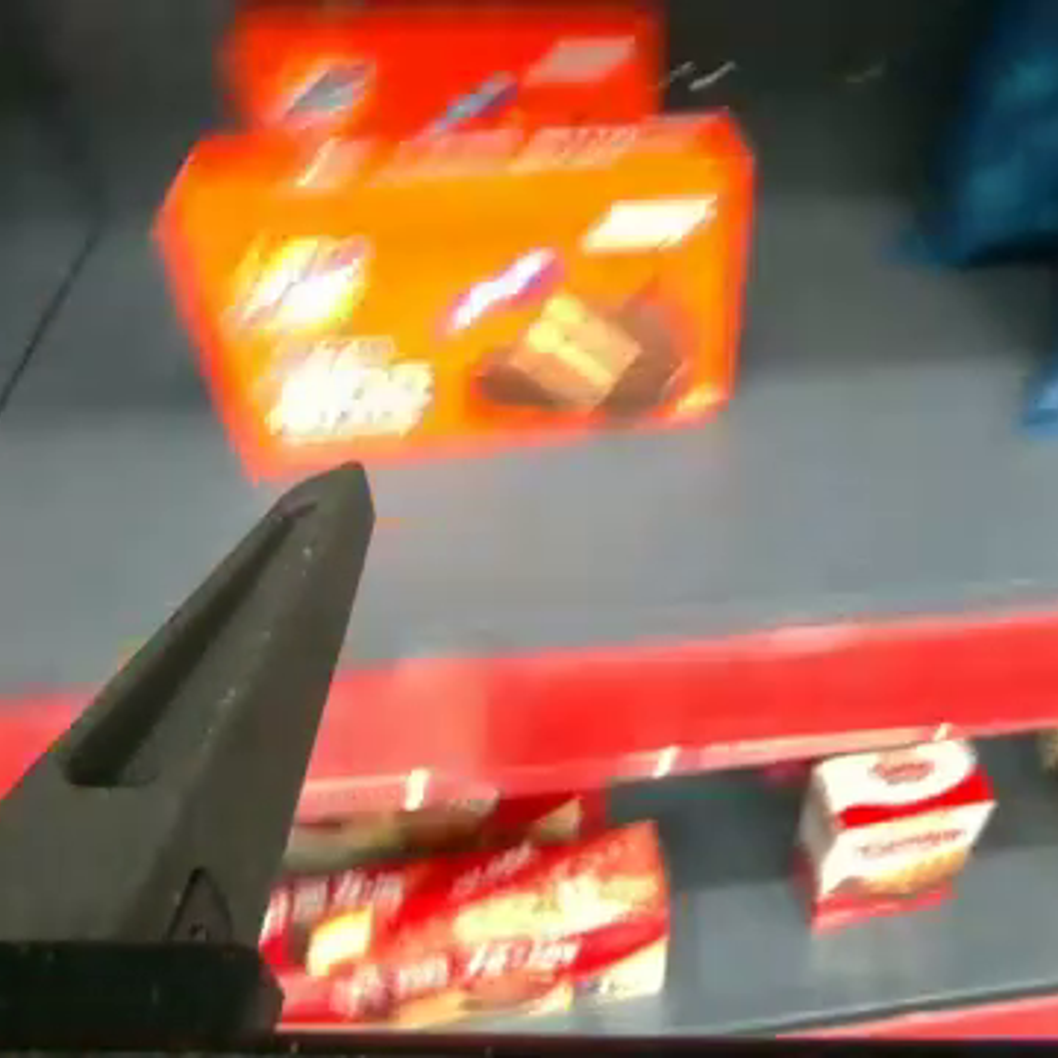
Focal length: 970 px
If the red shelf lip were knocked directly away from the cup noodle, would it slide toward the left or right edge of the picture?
left

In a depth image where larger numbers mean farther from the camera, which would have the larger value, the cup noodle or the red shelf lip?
the cup noodle

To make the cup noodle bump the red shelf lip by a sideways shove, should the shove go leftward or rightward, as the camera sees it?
leftward

